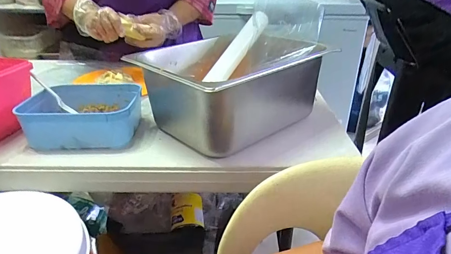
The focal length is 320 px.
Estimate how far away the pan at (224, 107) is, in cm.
60.7
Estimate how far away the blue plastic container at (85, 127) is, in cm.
59.1
